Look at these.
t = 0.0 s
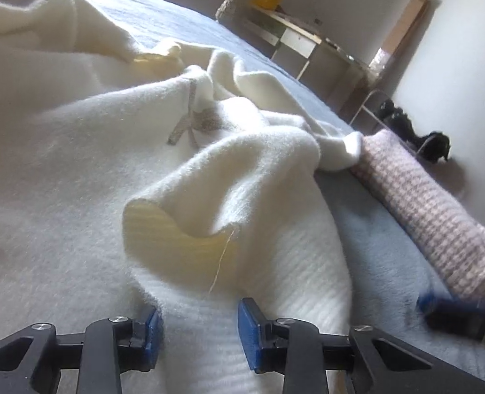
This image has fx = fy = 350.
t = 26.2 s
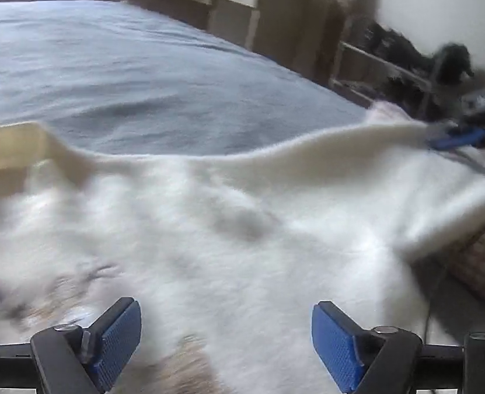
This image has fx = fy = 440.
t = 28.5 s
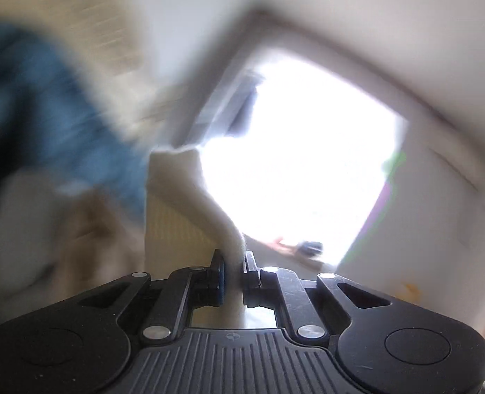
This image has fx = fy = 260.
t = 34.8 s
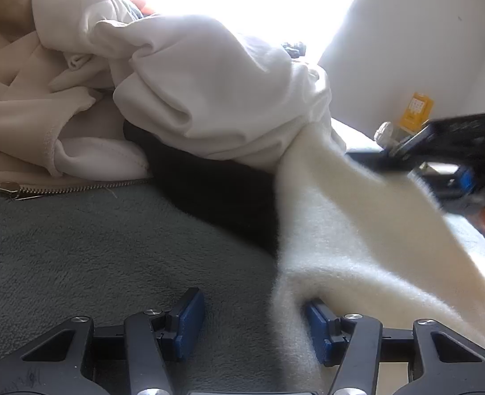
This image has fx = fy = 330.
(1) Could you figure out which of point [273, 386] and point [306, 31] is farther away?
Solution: point [306, 31]
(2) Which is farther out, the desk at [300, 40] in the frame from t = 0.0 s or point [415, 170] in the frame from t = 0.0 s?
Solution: desk at [300, 40] in the frame from t = 0.0 s
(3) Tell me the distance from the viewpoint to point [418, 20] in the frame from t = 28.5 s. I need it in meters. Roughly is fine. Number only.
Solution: 1.2
